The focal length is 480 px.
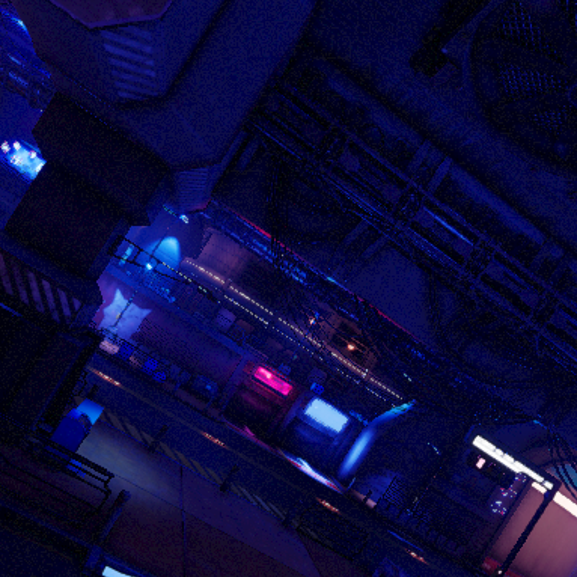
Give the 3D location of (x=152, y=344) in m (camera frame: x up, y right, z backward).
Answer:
(-4.25, -10.03, -34.63)

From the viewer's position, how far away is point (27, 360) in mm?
10549

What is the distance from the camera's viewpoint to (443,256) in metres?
13.4

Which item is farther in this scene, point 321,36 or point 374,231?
point 374,231

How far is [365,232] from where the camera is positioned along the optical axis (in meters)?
17.1

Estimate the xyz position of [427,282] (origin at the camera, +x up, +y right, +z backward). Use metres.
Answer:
(0.07, 4.83, -17.56)

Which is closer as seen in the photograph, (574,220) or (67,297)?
(67,297)

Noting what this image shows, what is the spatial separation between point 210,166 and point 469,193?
318 inches

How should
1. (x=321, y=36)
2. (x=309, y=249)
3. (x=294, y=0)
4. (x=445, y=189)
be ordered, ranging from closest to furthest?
(x=294, y=0) < (x=321, y=36) < (x=445, y=189) < (x=309, y=249)

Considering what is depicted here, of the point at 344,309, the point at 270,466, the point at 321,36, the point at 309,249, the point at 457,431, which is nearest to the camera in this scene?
the point at 321,36

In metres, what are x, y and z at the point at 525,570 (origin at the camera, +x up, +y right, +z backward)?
(-22.76, 18.98, -37.00)

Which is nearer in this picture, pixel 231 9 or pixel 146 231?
pixel 231 9

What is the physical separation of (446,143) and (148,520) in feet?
42.6

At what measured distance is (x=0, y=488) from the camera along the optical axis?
26.8 feet

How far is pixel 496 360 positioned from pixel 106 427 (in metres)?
14.1

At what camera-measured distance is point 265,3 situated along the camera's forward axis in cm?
1162

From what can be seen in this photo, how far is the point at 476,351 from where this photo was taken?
17913 millimetres

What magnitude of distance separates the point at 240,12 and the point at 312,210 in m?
6.17

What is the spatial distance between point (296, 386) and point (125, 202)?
87.4 ft

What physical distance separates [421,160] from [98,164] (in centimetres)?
896

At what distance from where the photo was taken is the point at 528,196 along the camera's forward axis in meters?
14.8

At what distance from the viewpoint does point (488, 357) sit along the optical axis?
18018 mm

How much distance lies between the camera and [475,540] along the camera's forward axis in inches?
1344
